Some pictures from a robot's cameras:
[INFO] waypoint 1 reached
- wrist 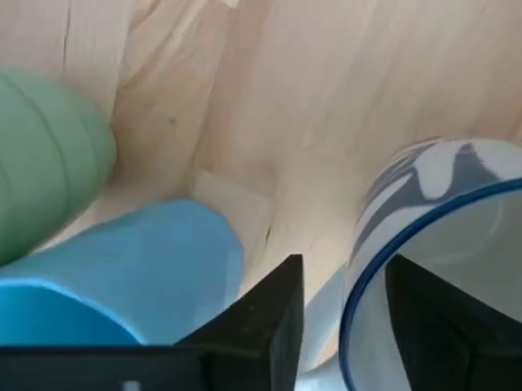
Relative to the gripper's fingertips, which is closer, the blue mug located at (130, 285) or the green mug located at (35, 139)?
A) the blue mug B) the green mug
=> A
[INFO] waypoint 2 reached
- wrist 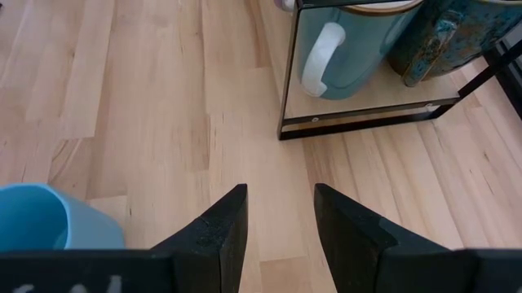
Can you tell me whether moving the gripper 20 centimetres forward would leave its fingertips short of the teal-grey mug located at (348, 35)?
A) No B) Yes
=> A
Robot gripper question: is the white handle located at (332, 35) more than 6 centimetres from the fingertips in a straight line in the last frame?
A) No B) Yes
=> B
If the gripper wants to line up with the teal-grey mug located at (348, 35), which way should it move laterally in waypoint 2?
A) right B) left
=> A
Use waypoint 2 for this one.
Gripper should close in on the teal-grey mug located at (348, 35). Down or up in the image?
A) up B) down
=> A
